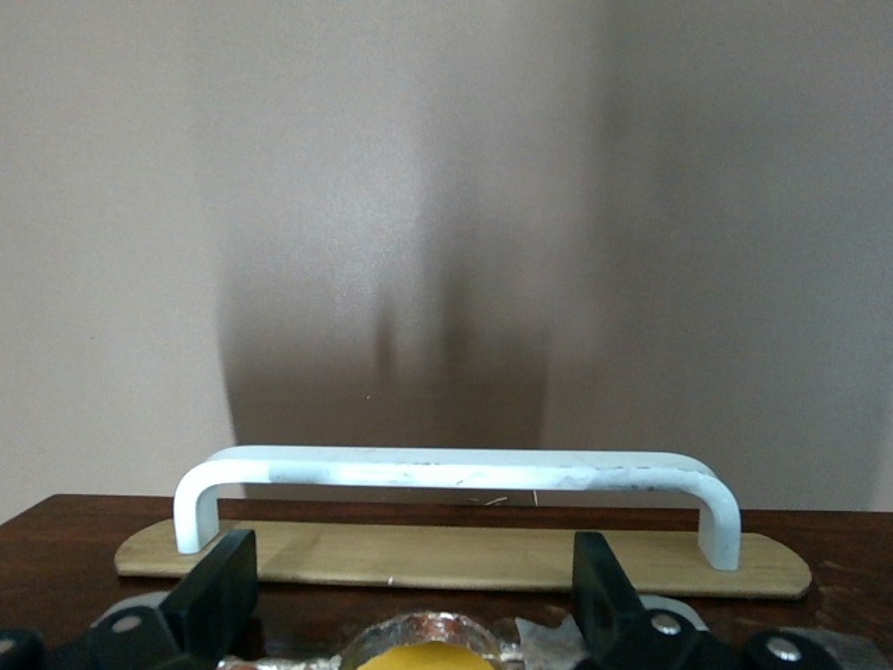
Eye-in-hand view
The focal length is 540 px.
- gripper-frame vertical shift to the white handle seen at (447, 468): up: 0.027m
